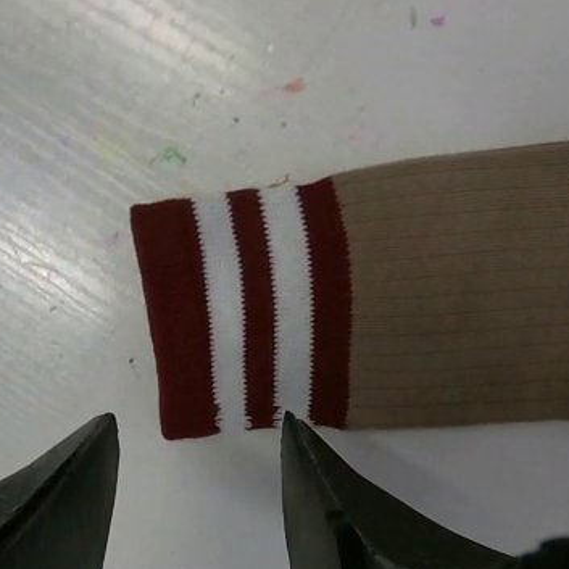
Suppose the sock located at <534, 281> is pushed on its right side, camera view. Does it slide toward the striped cuff?
[A] no
[B] yes
=> [B]
To nest the striped cuff onto the sock located at <534, 281>, which horizontal direction must the striped cuff move as the camera sees it: right or left?
[A] left
[B] right
=> [B]
